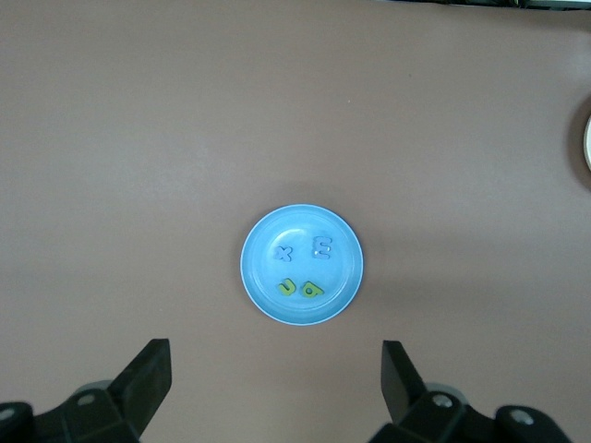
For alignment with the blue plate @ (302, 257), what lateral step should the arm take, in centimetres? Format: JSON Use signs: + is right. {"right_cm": 1.6}
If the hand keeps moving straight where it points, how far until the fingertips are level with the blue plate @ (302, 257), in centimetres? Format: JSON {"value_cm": 43.8}
